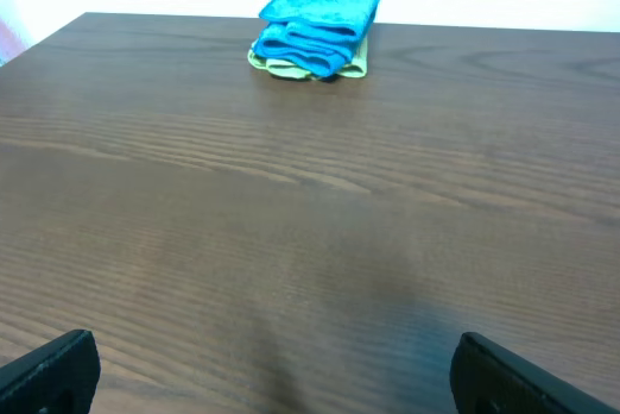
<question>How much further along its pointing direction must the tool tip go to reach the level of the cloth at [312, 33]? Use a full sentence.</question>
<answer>Projected onto the approach axis, the distance from the fingertips to the cloth at [312, 33] comes to 0.39 meters.</answer>
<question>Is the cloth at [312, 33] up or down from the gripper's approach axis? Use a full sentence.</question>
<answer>To aim directly at the cloth at [312, 33], the end effector must shift, in its own frame, up.</answer>
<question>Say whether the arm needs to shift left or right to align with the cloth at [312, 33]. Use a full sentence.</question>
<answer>Relative to the end effector, the cloth at [312, 33] falls on the right.</answer>
